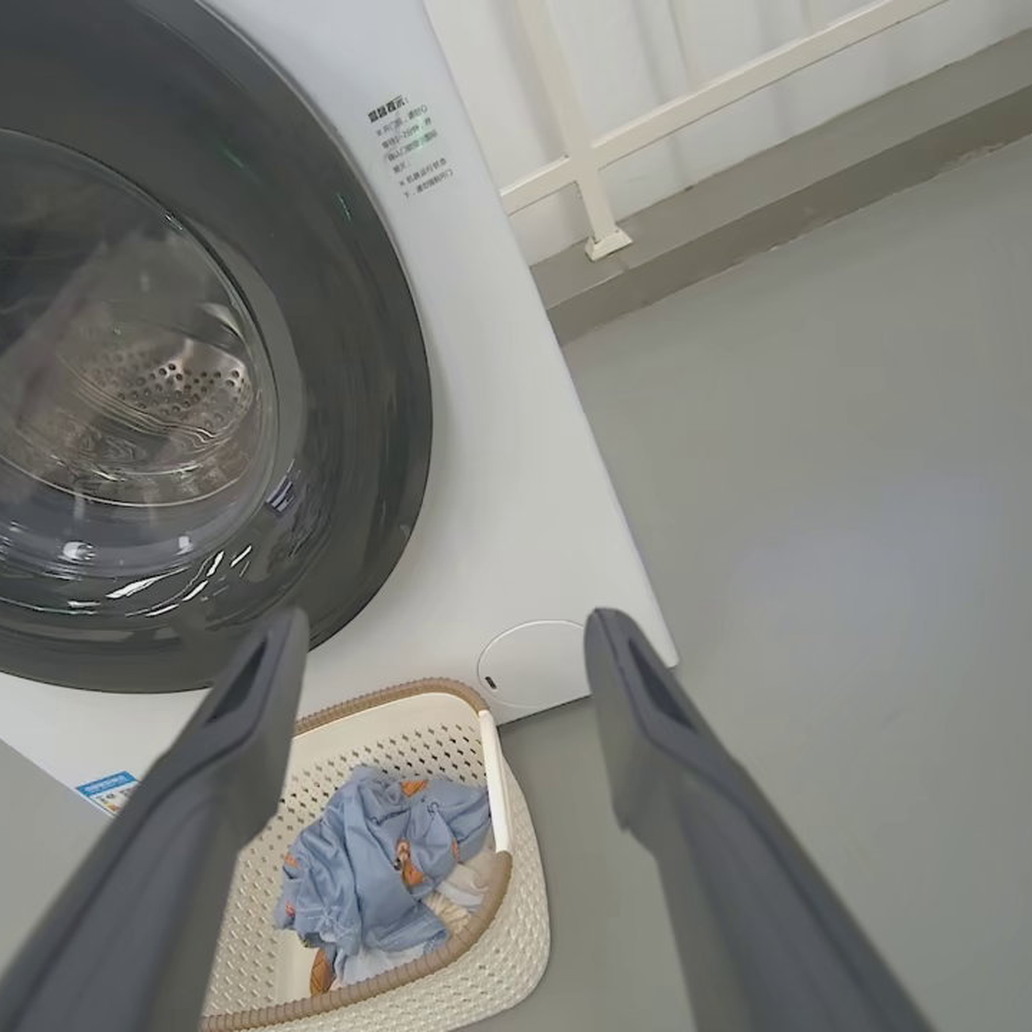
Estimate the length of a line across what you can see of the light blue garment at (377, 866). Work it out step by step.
True span ≈ 9.6 cm
Endpoints: (299, 835), (432, 889)
Span in pixels = √((432 − 299)² + (889 − 835)²) = 144 px
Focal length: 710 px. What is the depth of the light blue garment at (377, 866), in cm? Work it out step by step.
Distance = focal length × true span ÷ span in pixels = 710 × 9.6 ÷ 144 = 47.3 cm
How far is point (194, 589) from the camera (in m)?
0.495
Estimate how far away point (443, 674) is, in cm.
58.5
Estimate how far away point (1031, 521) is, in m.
0.555
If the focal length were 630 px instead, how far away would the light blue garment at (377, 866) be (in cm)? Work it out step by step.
Distance = focal length × true span ÷ span in pixels = 630 × 9.6 ÷ 144 = 42.0 cm
